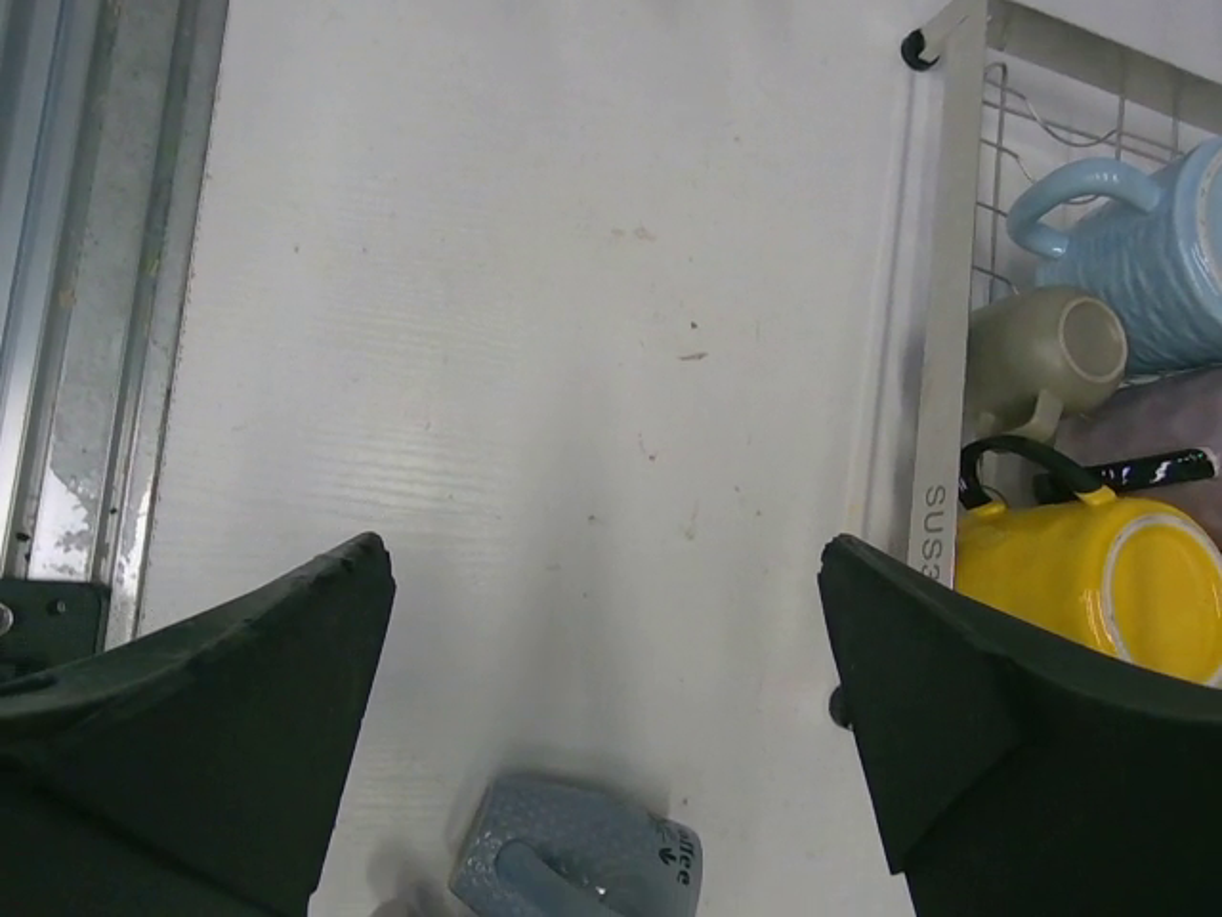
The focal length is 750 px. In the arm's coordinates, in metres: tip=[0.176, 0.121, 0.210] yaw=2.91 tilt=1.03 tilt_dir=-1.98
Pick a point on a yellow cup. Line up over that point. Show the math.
Yellow cup: pixel (1117, 574)
Where the gripper would land: (489, 552)
Offset right in the picture ~ 0.211 m
Offset up in the picture ~ -0.008 m
Picture right, in the arm's axes = (cos(yaw), sin(yaw)) = (cos(2.91), sin(2.91)) = (-0.973, 0.230)
Picture up, in the arm's axes = (-sin(yaw), cos(yaw)) = (-0.230, -0.973)
Move = offset right * picture right + offset up * picture up = 0.211 * (-0.973, 0.230) + (-0.008) * (-0.230, -0.973) = (-0.203, 0.056) m
Target = tip + move = (0.176, 0.121) + (-0.203, 0.056) = (-0.027, 0.177) m
Length of the move = sqrt((-0.203)**2 + 0.056**2) = 0.211 m
Lined up before moving (within 0.02 m)? 0.211 >= 0.02, so no
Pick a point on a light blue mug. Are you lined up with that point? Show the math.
Light blue mug: pixel (1142, 253)
Where the gripper would land: (489, 552)
Offset right in the picture ~ 0.273 m
Offset up in the picture ~ 0.132 m
Picture right, in the arm's axes = (cos(yaw), sin(yaw)) = (cos(2.91), sin(2.91)) = (-0.973, 0.230)
Picture up, in the arm's axes = (-sin(yaw), cos(yaw)) = (-0.230, -0.973)
Move = offset right * picture right + offset up * picture up = 0.273 * (-0.973, 0.230) + 0.132 * (-0.230, -0.973) = (-0.296, -0.066) m
Target = tip + move = (0.176, 0.121) + (-0.296, -0.066) = (-0.120, 0.055) m
Length of the move = sqrt((-0.296)**2 + (-0.066)**2) = 0.303 m
Lined up (within 0.02 m)? 0.303 >= 0.02, so no
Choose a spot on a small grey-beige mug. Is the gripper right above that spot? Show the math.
Small grey-beige mug: pixel (1051, 344)
Where the gripper would land: (489, 552)
Offset right in the picture ~ 0.229 m
Offset up in the picture ~ 0.090 m
Picture right, in the arm's axes = (cos(yaw), sin(yaw)) = (cos(2.91), sin(2.91)) = (-0.973, 0.230)
Picture up, in the arm's axes = (-sin(yaw), cos(yaw)) = (-0.230, -0.973)
Move = offset right * picture right + offset up * picture up = 0.229 * (-0.973, 0.230) + 0.090 * (-0.230, -0.973) = (-0.244, -0.035) m
Target = tip + move = (0.176, 0.121) + (-0.244, -0.035) = (-0.068, 0.086) m
Length of the move = sqrt((-0.244)**2 + (-0.035)**2) = 0.246 m
Lined up (within 0.02 m)? 0.246 >= 0.02, so no
